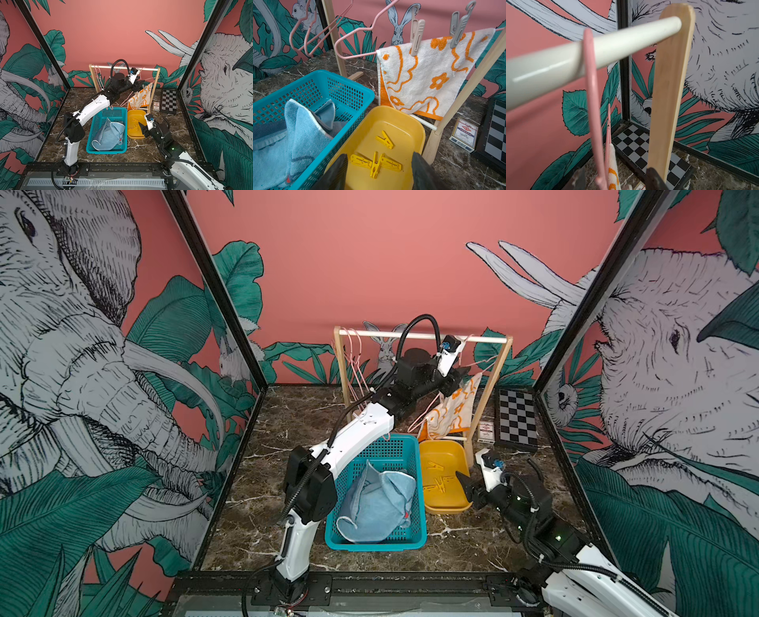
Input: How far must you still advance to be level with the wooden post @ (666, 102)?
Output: About 6.6 centimetres
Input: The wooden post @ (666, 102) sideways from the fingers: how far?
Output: Right 5.6 centimetres
